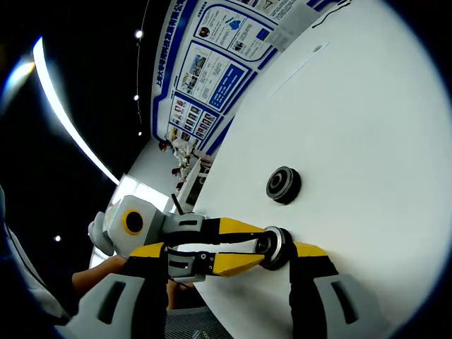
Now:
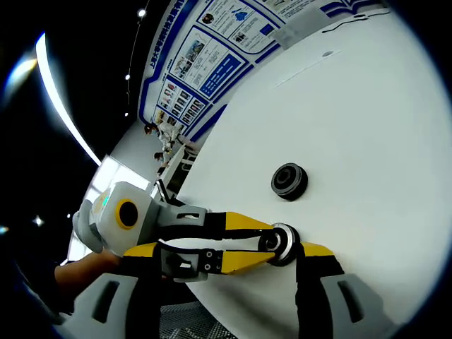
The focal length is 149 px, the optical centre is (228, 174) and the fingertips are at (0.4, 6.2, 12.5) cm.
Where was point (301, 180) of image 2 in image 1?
[293, 183]
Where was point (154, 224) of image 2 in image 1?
[159, 231]
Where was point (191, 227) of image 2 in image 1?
[191, 232]
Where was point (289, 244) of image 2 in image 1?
[279, 246]
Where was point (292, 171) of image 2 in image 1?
[283, 175]
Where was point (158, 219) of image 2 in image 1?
[163, 227]
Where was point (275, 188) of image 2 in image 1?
[269, 193]
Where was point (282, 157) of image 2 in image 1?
[277, 160]
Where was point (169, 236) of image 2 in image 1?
[174, 242]
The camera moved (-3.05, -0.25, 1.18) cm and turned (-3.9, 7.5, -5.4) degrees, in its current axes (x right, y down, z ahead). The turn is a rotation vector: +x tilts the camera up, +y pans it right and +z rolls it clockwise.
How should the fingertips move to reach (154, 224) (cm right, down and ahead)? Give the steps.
In image 1: (159, 231)
Lens distortion: too large to triangulate
Estimated depth ≈ 13.9 cm
Right of the camera ≈ -8.0 cm
Down from the camera ≈ 5.3 cm
Offset = (right, down, depth) − fingertips = (-8.0, 5.3, 13.9) − (0.4, 6.2, 12.5) = (-8.4, -0.9, 1.4) cm
Between the fingers? no
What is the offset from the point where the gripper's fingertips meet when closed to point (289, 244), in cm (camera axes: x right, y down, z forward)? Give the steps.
In image 1: (279, 246)
Lens distortion: too large to triangulate
Estimated depth ≈ 11.3 cm
Right of the camera ≈ 5.3 cm
Down from the camera ≈ 6.1 cm
Offset = (right, down, depth) − fingertips = (5.3, 6.1, 11.3) − (0.4, 6.2, 12.5) = (4.9, -0.1, -1.2) cm
Between the fingers? maybe
